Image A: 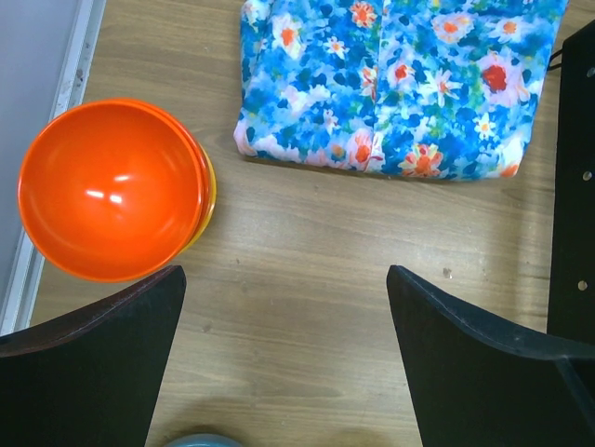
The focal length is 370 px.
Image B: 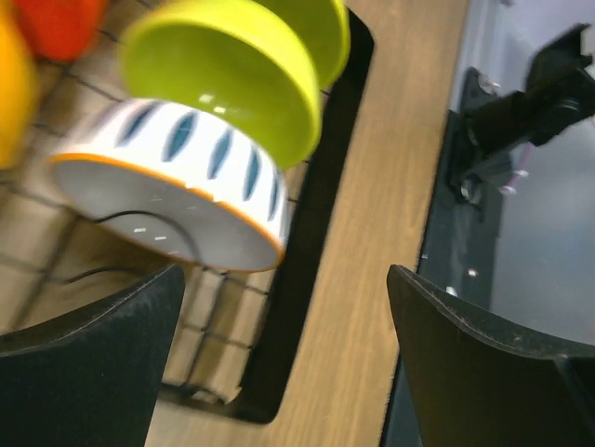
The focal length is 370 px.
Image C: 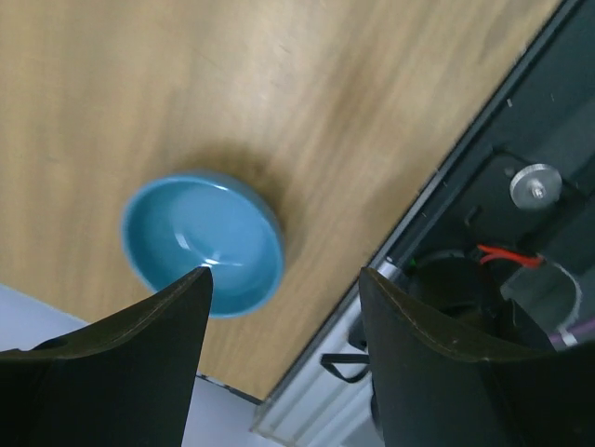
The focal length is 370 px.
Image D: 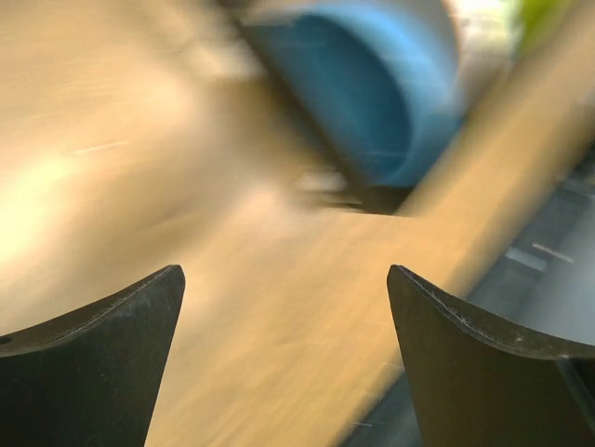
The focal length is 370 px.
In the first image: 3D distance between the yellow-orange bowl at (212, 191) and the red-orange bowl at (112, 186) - 0.067 meters.
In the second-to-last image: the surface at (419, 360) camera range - 0.074 meters.
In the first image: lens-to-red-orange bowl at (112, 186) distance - 0.246 meters.
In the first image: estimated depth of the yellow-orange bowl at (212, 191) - 0.265 meters.
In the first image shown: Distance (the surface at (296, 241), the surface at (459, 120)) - 0.174 meters.
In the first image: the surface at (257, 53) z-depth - 0.315 meters.
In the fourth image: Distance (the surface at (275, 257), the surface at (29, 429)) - 0.208 meters.
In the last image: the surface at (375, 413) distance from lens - 0.336 meters.
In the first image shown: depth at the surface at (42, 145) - 0.222 meters.
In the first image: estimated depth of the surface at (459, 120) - 0.305 meters.
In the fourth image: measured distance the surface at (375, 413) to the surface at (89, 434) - 0.305 meters.
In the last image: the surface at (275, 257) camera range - 0.273 meters.
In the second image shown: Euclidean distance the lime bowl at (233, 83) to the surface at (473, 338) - 0.188 meters.
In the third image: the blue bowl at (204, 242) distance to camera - 0.291 meters.
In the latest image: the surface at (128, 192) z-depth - 0.223 meters.
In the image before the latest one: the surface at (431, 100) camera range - 0.219 meters.
